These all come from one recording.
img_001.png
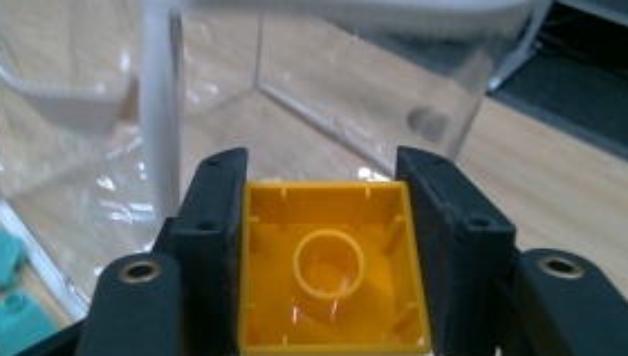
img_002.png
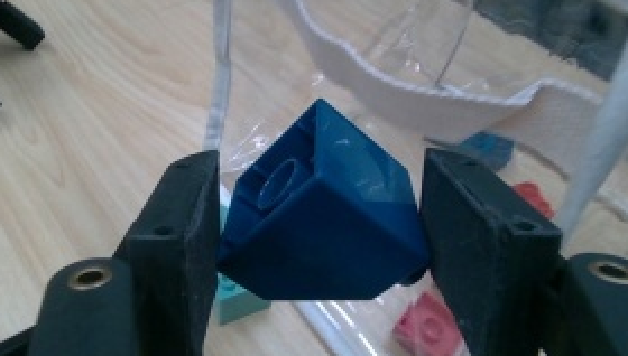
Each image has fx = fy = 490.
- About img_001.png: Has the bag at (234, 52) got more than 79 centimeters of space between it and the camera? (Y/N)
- N
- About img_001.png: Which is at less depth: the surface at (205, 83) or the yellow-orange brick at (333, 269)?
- The yellow-orange brick at (333, 269)
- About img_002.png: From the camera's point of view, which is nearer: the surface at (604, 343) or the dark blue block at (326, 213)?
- The surface at (604, 343)
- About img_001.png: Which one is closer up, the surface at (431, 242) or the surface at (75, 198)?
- The surface at (431, 242)
